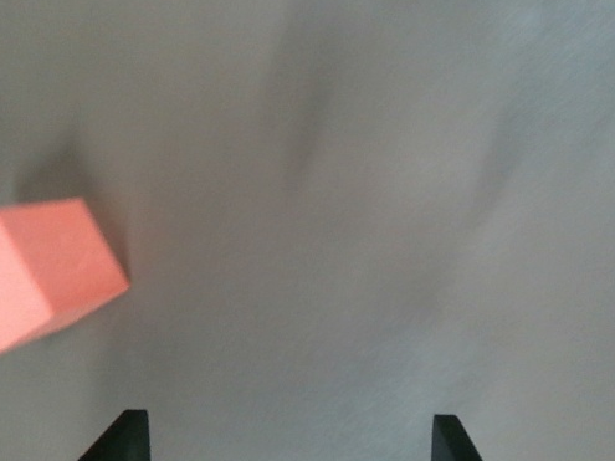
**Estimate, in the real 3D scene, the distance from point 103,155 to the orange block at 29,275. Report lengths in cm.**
8.2

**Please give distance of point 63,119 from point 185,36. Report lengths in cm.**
9.3

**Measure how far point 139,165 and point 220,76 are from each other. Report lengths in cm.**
7.1

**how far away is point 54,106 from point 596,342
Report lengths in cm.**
32.4

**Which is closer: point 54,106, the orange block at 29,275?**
orange block at 29,275

